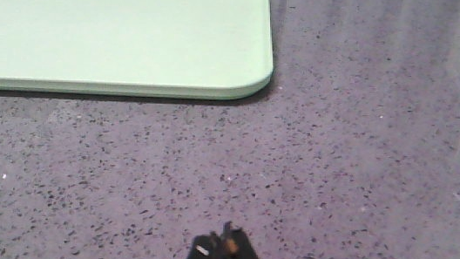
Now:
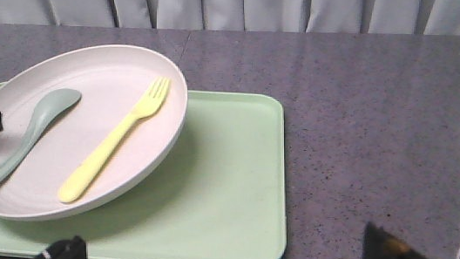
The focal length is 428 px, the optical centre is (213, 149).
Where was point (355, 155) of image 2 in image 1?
[348, 22]
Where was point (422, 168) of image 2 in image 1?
[423, 29]
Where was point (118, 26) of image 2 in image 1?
out of view
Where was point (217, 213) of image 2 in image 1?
[193, 58]
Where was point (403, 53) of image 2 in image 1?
out of view
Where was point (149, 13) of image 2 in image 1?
out of view
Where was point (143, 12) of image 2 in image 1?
out of view
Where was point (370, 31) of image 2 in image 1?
out of view
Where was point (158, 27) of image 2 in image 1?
out of view
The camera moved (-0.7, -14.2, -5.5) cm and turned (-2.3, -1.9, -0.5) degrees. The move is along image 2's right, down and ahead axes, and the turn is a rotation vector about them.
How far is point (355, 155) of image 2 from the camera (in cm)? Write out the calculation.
In image 1: (348, 22)
Lens distortion: small
Corrected for the turn = (348, 22) rotated by (2.3, 1.9, 0.5) degrees = (367, 3)
Parallax in y = 3 - 155 = -152 px
Pixels from centre = 3 - 149 = -146 px
Depth = (focal length * move down - pixels from centre * move ahead) / parallax = (428 * (-14.2) - (-146) * (-5.5)) / (-152) = (-6077.6 - 803) / (-152) = -6880.6 / (-152) = 45.3 cm
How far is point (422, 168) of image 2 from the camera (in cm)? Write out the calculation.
In image 1: (423, 29)
Lens distortion: small
Corrected for the turn = (423, 29) rotated by (2.3, 1.9, 0.5) degrees = (445, 10)
Parallax in y = 10 - 168 = -158 px
Pixels from centre = 10 - 149 = -139 px
Depth = (focal length * move down - pixels from centre * move ahead) / parallax = (428 * (-14.2) - (-139) * (-5.5)) / (-158) = (-6077.6 - 764.5) / (-158) = -6842.1 / (-158) = 43.3 cm
